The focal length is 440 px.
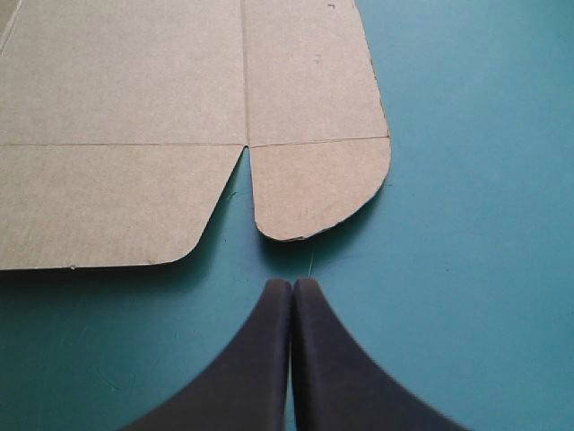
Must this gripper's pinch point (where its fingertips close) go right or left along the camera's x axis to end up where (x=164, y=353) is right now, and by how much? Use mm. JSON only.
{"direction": "left", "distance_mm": 65}

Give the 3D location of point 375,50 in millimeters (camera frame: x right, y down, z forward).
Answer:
(71, -114, 353)

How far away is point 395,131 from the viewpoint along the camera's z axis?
309 millimetres

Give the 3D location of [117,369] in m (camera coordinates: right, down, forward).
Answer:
(-0.086, 0.089, 0.228)

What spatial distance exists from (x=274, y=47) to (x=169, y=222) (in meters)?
0.174

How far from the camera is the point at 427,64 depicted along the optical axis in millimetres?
344

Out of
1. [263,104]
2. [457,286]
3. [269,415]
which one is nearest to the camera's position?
[269,415]

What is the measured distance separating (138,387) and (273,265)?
0.093 metres

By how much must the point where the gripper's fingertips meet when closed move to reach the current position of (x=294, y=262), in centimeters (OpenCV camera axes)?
(0.4, 0.7, 13.5)

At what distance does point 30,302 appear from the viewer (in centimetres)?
24.8

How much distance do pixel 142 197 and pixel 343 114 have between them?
147mm

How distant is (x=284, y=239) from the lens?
0.248 metres

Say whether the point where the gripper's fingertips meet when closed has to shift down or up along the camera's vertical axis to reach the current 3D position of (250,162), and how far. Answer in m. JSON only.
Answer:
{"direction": "up", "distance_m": 0.053}

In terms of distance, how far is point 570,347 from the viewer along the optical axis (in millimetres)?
232

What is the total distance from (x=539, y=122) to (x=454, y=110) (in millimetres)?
58

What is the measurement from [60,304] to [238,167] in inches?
5.13

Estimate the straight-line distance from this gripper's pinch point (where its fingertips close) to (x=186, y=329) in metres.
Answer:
0.134

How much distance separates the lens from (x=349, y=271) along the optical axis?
25.5 cm

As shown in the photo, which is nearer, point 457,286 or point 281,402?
point 281,402

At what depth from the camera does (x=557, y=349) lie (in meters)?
0.231

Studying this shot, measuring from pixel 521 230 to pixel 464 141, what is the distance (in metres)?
0.071

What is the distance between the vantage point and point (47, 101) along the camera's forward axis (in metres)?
0.321

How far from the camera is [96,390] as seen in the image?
0.731 feet

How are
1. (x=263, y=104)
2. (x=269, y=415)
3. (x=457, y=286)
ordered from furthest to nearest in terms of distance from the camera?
(x=263, y=104) → (x=457, y=286) → (x=269, y=415)

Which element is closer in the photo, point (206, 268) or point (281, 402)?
point (281, 402)

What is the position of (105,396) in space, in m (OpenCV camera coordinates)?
(-0.089, 0.100, 0.221)
